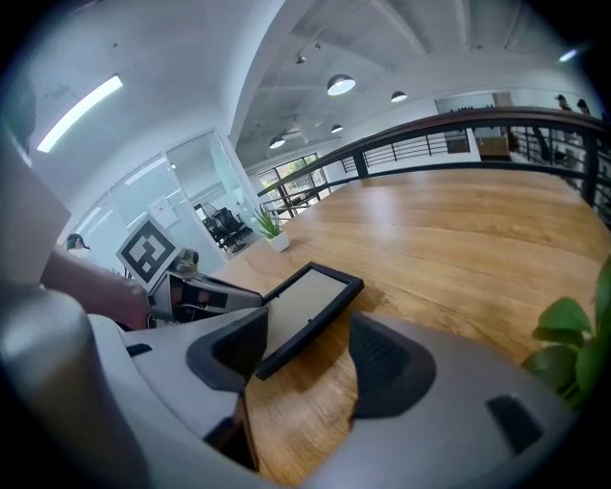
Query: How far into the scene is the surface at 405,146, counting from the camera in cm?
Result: 391 centimeters
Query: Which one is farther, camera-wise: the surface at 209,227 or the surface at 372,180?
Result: The surface at 209,227
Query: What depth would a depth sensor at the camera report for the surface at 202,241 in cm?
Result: 204 centimeters
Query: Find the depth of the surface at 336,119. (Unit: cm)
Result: 456 centimeters
